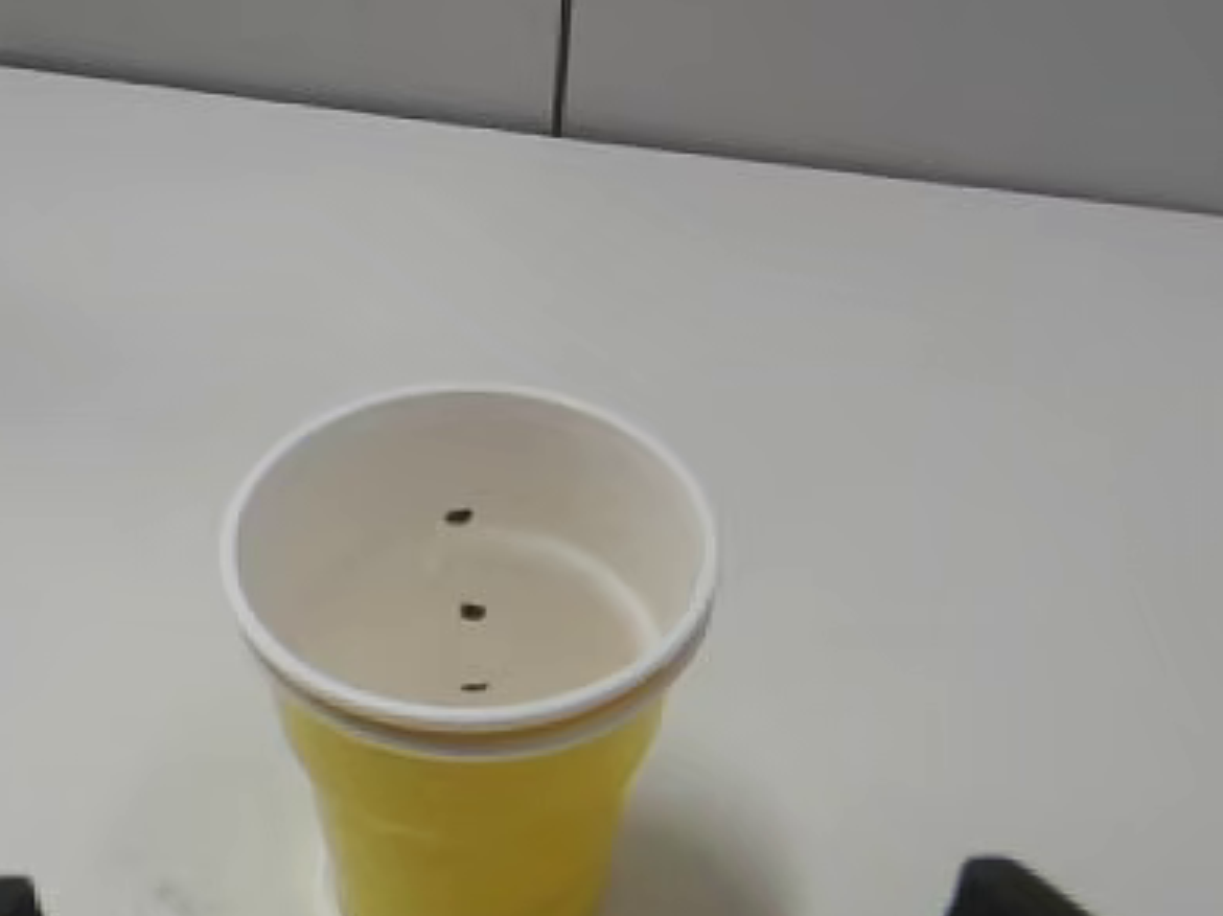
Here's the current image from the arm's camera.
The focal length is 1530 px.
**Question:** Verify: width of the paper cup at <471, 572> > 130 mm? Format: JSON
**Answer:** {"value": false}

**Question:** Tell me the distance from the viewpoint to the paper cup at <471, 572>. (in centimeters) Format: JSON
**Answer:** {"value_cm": 25.8}

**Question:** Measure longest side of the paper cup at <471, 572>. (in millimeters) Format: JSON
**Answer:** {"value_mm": 92}

